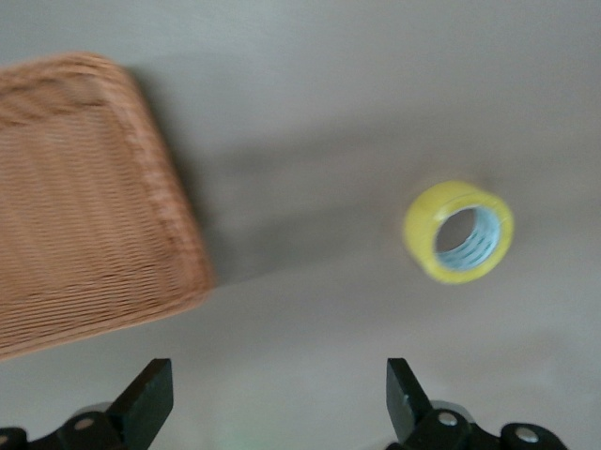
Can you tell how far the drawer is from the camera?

Not found.

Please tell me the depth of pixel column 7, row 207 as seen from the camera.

35.7 cm.

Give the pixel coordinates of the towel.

Not in frame.

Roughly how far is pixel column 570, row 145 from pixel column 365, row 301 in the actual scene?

30.2 cm.

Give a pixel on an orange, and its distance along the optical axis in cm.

Orange not found.

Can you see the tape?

Yes.

